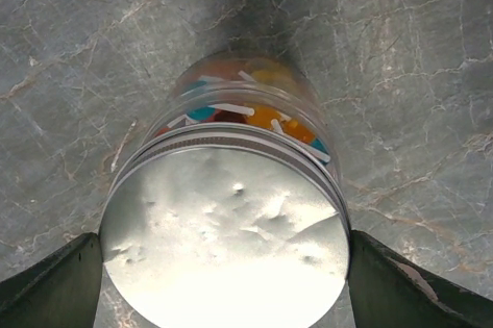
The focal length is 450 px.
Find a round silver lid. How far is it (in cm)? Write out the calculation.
Position in the image: (224, 228)
Endpoints: (104, 211), (344, 278)
Size in pixels = √((344 - 104)² + (278 - 211)²) = 249 px
True size ≈ 7.9 cm
Depth = focal length × true size / size in pixels = 450 × 7.9 / 249 = 14.3 cm
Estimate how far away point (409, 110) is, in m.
0.215
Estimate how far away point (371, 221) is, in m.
0.247
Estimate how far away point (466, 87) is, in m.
0.207
